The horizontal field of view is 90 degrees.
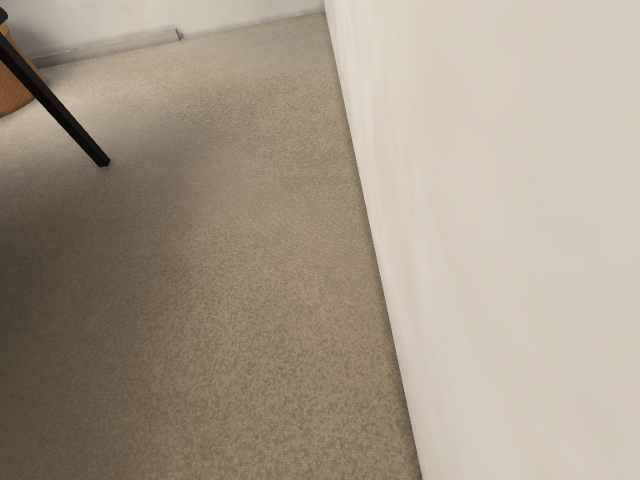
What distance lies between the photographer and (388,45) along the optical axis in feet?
1.657

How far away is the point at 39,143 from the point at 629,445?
9.160 ft

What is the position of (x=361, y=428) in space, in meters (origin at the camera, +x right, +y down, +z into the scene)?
(0.116, 0.528, 0.902)

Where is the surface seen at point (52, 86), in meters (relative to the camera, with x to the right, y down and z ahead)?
(-2.089, -1.199, 2.514)

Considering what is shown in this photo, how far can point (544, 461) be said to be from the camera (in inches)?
8.52

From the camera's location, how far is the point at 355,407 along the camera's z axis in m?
0.934

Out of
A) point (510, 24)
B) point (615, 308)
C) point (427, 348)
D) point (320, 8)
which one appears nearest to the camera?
point (615, 308)

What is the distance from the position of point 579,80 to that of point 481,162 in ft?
0.346

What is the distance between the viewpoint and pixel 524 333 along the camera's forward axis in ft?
0.717

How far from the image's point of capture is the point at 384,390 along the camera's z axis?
3.114 feet

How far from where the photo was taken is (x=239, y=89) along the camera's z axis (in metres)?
2.077

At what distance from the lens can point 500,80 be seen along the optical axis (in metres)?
0.204

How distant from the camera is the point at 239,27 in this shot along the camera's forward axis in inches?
104.65

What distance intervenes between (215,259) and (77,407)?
64.8cm

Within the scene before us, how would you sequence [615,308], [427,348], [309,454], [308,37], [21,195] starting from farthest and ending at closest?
[308,37] → [21,195] → [309,454] → [427,348] → [615,308]

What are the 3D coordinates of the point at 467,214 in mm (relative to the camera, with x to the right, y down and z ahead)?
(132, -23, 287)

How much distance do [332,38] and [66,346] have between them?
7.187ft

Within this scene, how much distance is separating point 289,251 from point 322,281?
0.643 feet

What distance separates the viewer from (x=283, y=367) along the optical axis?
1.029 m

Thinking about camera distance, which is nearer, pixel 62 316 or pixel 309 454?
pixel 309 454

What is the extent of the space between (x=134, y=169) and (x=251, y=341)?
1.245 meters

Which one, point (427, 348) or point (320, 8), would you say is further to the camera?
point (320, 8)

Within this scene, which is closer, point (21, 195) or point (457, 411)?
point (457, 411)
